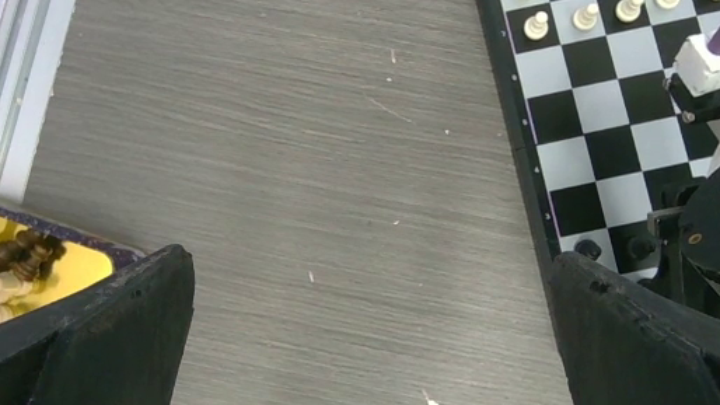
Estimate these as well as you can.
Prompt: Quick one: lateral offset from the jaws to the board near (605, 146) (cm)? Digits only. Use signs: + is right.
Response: +15.3

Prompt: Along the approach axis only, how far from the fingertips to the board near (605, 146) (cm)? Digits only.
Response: 19.8

